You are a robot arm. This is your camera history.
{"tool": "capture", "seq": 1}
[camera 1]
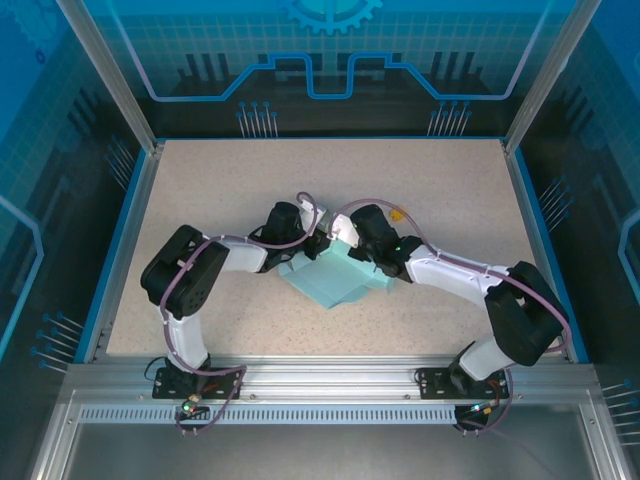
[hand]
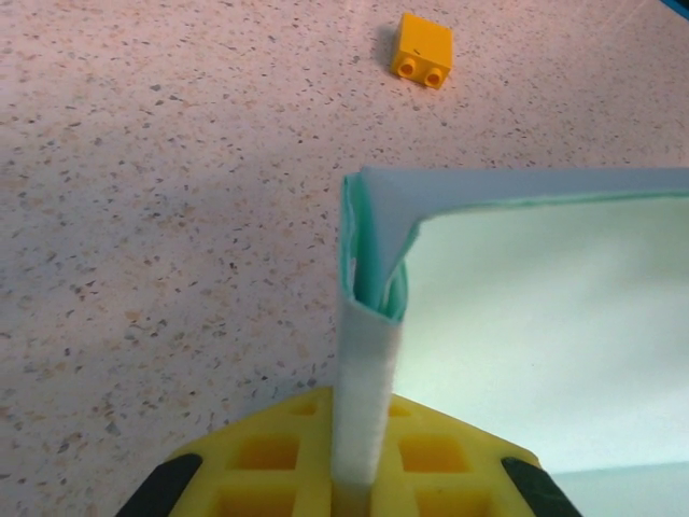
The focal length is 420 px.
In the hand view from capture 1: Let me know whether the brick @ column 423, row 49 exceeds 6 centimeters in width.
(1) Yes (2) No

(2)

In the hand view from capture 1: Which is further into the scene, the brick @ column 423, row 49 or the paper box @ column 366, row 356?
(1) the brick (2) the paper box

(1)

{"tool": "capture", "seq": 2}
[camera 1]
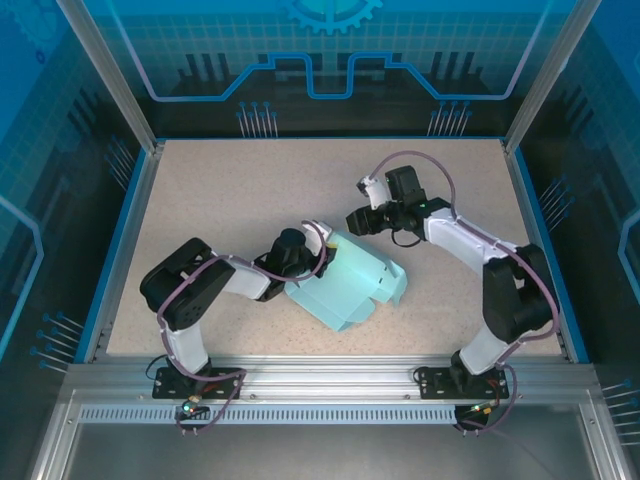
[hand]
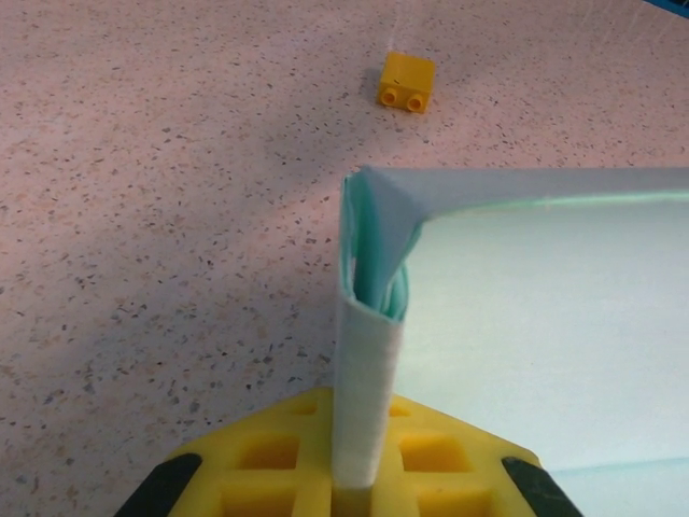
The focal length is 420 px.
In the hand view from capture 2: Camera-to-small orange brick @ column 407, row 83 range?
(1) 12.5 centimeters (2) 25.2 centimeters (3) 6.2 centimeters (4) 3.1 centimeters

(2)

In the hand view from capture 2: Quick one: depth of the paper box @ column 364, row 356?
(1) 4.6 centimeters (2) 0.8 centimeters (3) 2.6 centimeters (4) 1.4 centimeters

(1)

